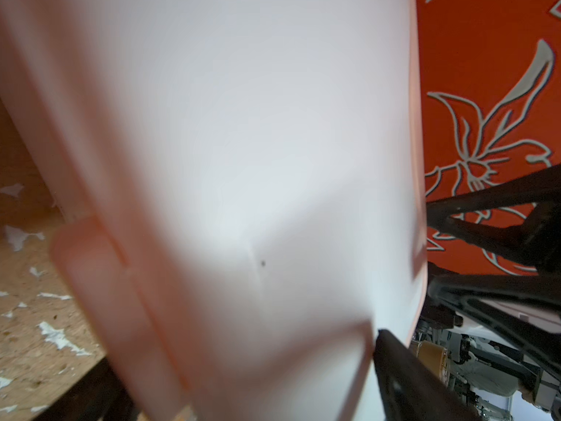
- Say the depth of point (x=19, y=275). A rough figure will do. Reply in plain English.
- Measured from the camera, point (x=19, y=275) is 13 centimeters away.
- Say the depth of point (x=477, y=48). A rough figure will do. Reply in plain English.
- Measured from the camera, point (x=477, y=48) is 47 centimeters away.
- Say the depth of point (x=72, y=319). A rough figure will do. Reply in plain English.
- Measured from the camera, point (x=72, y=319) is 15 centimeters away.
